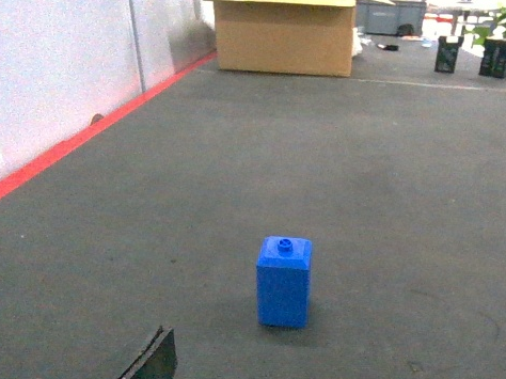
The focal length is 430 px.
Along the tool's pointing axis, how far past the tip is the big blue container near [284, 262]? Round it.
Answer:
Looking down the gripper's axis, the fingertips are behind the big blue container near [284, 262] by 23 cm.
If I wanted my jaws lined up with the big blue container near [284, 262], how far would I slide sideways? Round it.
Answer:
The sideways correction needed to align the end effector with the big blue container near [284, 262] is 4 cm to the left.
